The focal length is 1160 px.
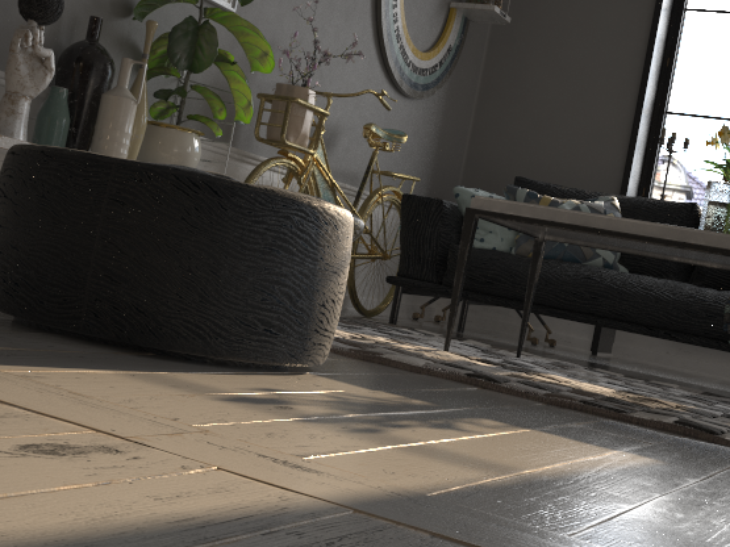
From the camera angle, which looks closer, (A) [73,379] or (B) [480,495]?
(B) [480,495]

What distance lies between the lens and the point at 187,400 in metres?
1.60

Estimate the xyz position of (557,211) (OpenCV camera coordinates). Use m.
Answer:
(0.56, -0.18, 3.43)

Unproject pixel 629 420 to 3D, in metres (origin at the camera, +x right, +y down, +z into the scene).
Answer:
(0.59, 0.32, 2.61)

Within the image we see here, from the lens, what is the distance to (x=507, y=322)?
655 centimetres

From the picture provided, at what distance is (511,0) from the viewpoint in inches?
264

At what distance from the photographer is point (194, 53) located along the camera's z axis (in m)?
3.82

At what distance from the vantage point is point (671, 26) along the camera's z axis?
6491 millimetres

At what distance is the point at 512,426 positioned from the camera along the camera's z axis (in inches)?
82.4

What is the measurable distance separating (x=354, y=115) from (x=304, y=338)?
11.1ft

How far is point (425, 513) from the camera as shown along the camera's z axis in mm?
1152

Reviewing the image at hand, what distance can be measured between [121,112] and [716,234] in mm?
1783

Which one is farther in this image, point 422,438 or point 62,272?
point 62,272

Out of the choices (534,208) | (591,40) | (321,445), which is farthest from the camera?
(591,40)

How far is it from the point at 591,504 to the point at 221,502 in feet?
1.83

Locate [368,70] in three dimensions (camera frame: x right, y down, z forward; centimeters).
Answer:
(2, -97, 553)

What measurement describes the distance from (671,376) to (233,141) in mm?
2366

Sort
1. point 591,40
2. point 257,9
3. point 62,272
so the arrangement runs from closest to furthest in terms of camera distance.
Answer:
point 62,272 < point 257,9 < point 591,40

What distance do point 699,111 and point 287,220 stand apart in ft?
120

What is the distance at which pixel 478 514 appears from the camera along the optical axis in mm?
1202

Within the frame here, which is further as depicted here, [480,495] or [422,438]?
[422,438]

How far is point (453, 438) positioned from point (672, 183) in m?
36.6

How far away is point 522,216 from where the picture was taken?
3464 millimetres
